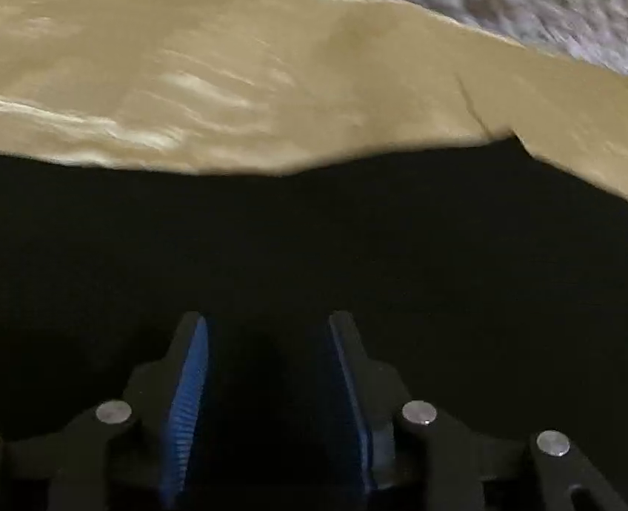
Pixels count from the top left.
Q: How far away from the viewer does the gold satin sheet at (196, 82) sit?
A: 251 millimeters.
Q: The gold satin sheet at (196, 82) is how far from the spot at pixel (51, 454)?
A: 233 millimeters.
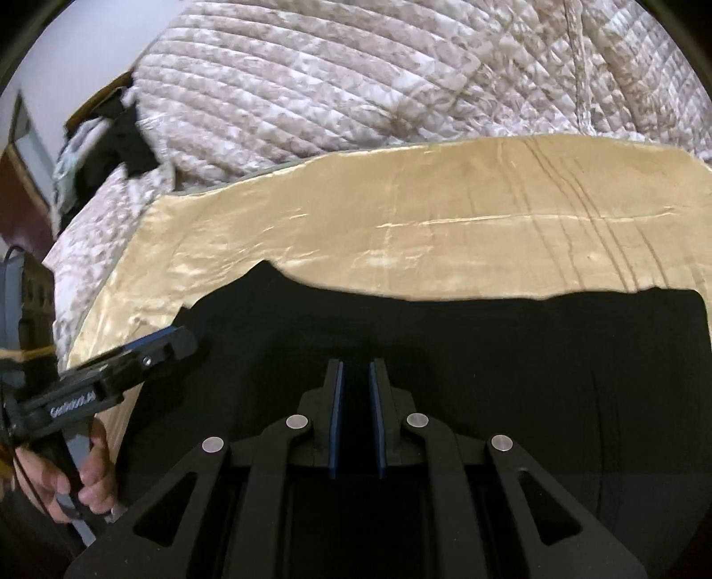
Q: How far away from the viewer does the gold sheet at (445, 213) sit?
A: 204 millimeters.
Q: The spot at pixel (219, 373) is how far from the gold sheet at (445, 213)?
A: 205 millimeters.
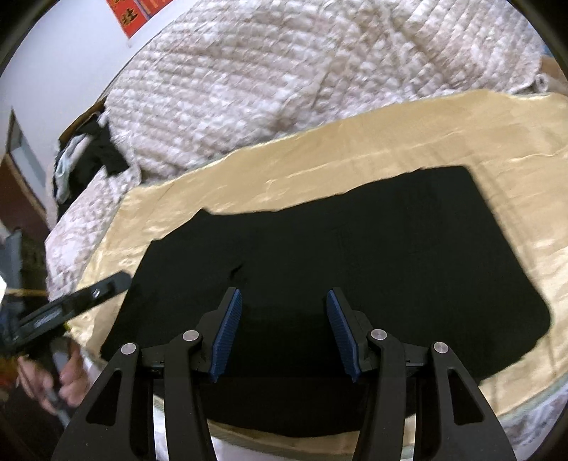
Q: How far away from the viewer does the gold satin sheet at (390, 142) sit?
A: 249 millimeters.
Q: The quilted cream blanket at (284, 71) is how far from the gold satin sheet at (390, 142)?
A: 285 millimeters.
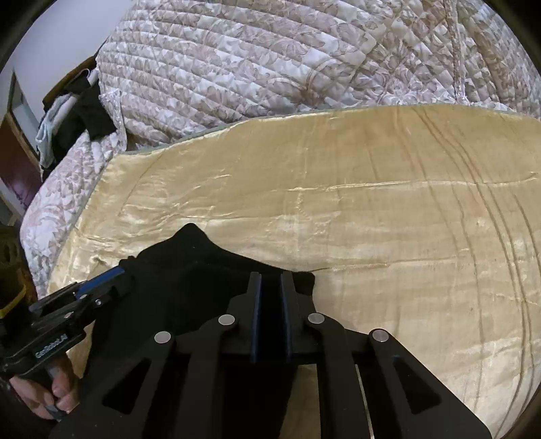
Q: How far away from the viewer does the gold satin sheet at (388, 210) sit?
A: 136 millimeters.
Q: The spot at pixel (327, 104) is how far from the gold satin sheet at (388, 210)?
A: 259 millimeters.
